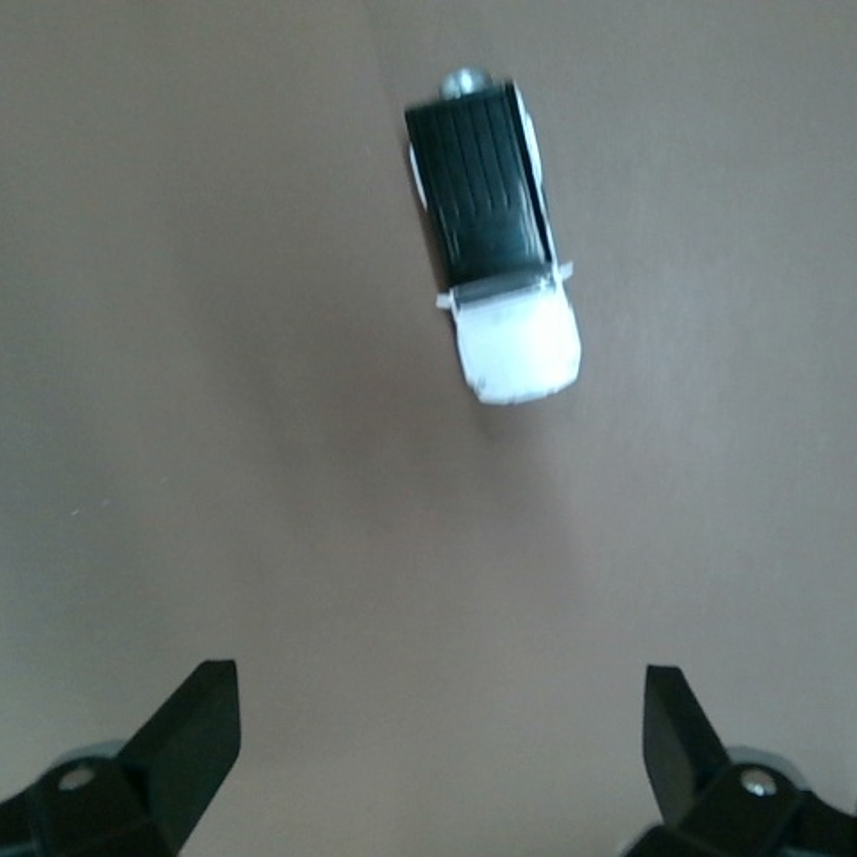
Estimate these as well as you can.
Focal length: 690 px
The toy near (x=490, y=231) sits 17.3 cm from the gripper's fingertips.
